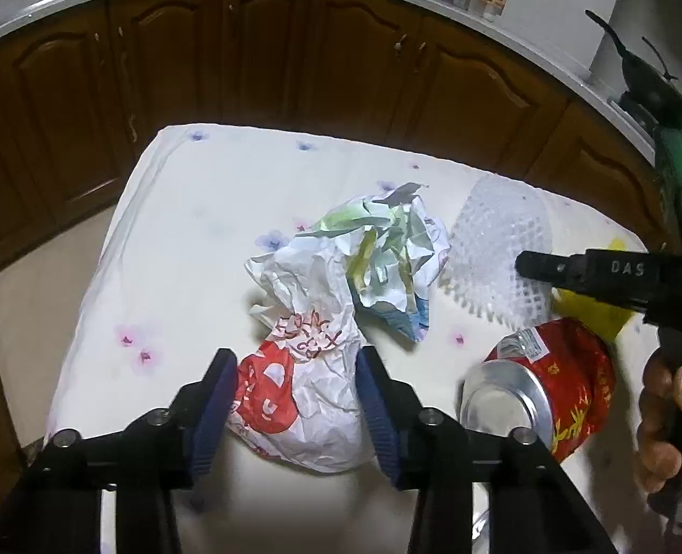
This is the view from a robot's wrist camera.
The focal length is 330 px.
hey which is further back, the surface at column 540, row 429 or the surface at column 412, row 88 surface at column 412, row 88
how far is it the surface at column 24, row 182 to the surface at column 387, row 524
Measure in cm. Just the number. 108.8
How much more distant from the viewpoint is the surface at column 284, row 139 than the surface at column 358, row 372? Measure in cm. Just the number. 13.6
Is the surface at column 387, row 524 less than 20 centimetres away from where the picture was taken? Answer yes or no. Yes.
Say the depth of the surface at column 541, row 78. Measure in cm. Just the number. 58.2
camera to the surface at column 24, row 182 distance pls
Measure in cm. Just the number. 57.1
